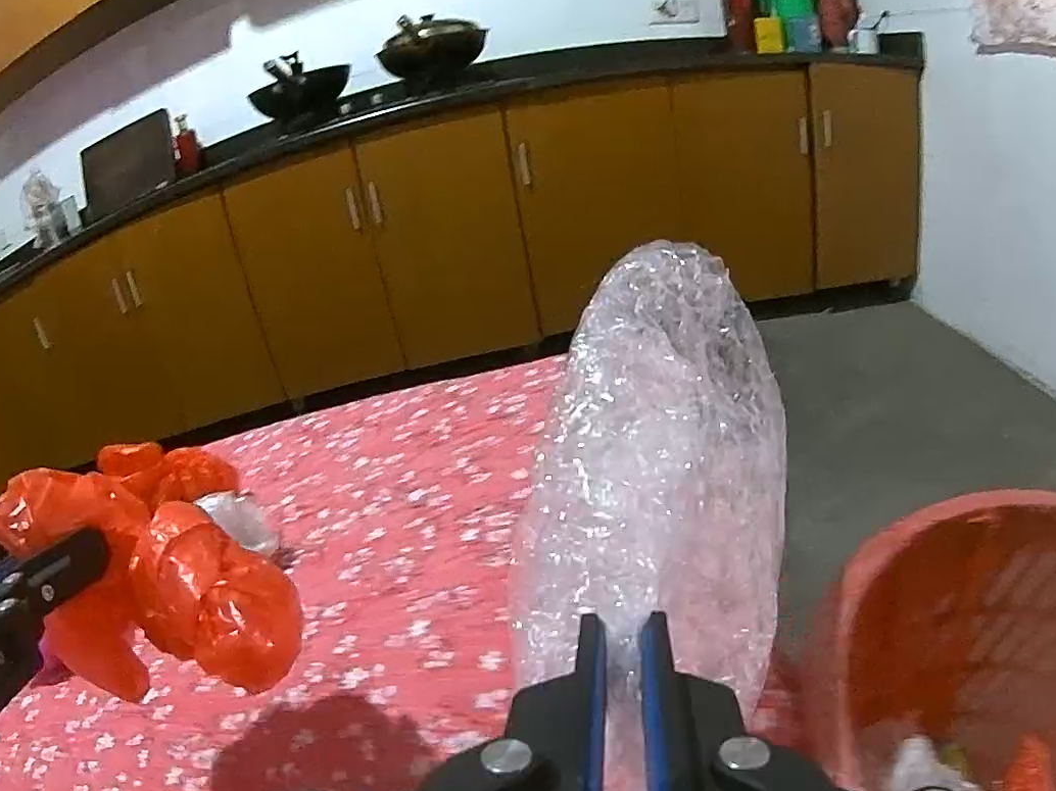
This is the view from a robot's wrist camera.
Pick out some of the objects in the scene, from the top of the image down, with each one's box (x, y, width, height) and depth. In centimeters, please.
- black wok: [248, 64, 102, 57], 131.5 cm
- red bottle: [173, 115, 30, 63], 148.9 cm

